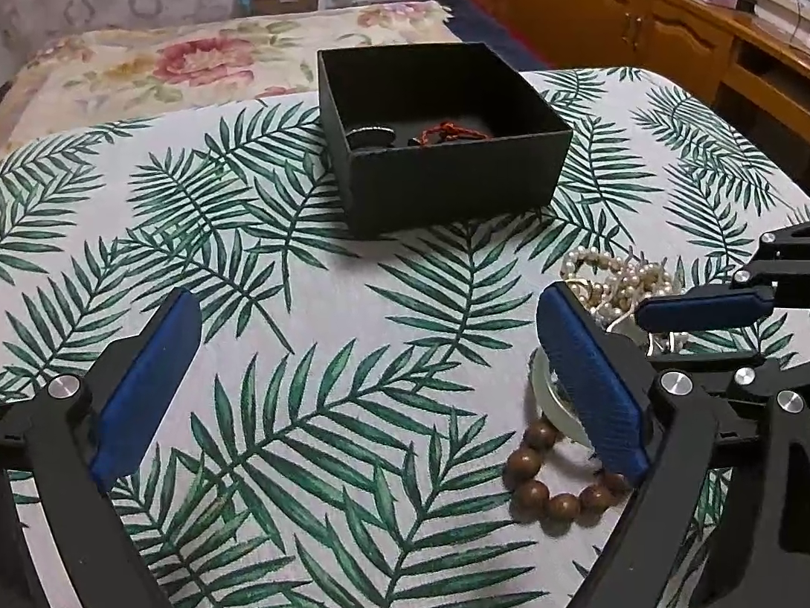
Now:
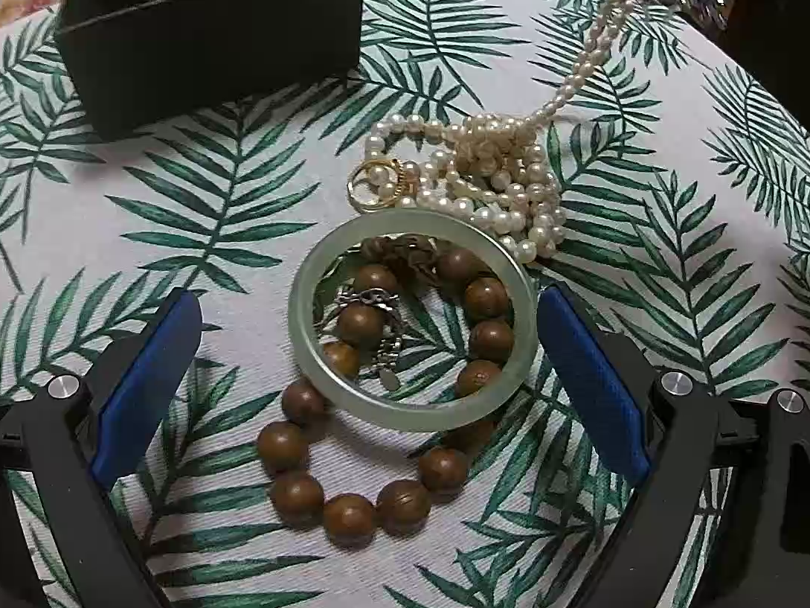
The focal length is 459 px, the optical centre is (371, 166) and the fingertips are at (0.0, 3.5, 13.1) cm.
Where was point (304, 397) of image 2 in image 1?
[542, 432]
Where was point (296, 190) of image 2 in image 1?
[517, 296]
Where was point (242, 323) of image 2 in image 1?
[487, 386]
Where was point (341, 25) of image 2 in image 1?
[547, 176]
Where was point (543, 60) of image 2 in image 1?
[673, 206]
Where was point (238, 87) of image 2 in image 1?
[464, 213]
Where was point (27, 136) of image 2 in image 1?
[271, 220]
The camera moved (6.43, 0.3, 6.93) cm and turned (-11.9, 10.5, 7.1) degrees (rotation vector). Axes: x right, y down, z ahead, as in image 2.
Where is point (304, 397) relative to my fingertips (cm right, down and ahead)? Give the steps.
In image 1: (542, 432)
Lens distortion: too large to triangulate
Depth by eye ≈ 10.7 cm
Right of the camera ≈ -1.7 cm
Down from the camera ≈ 6.0 cm
From the fingertips = (right, down, depth) - fingertips = (-1.7, 6.0, 10.7) - (0.0, 3.5, 13.1) = (-1.7, 2.5, -2.4) cm
Between the fingers? no
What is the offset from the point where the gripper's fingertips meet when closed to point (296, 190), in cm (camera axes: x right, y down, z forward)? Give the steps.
In image 1: (517, 296)
Lens distortion: too large to triangulate
Depth by eye ≈ 16.6 cm
Right of the camera = (x - centre x) × depth / focal length = (296 - 371) × 16.6 / 459 = -2.7 cm
Down from the camera = (y - centre y) × depth / focal length = (190 - 166) × 16.6 / 459 = 0.9 cm
From the fingertips = (right, down, depth) - fingertips = (-2.7, 0.9, 16.6) - (0.0, 3.5, 13.1) = (-2.7, -2.6, 3.5) cm
Between the fingers? no
